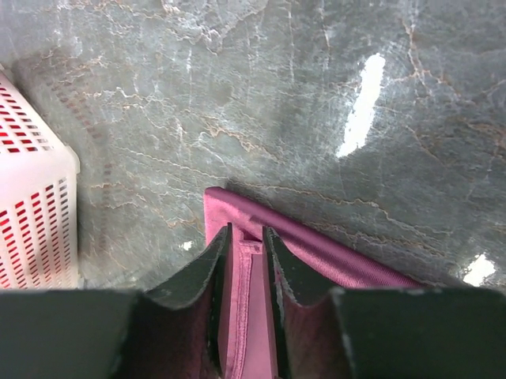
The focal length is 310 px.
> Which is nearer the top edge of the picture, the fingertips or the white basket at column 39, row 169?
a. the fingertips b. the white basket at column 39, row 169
b. the white basket at column 39, row 169
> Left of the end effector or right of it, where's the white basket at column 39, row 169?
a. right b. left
b. left
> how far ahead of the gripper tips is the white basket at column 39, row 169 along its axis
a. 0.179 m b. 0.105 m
b. 0.105 m
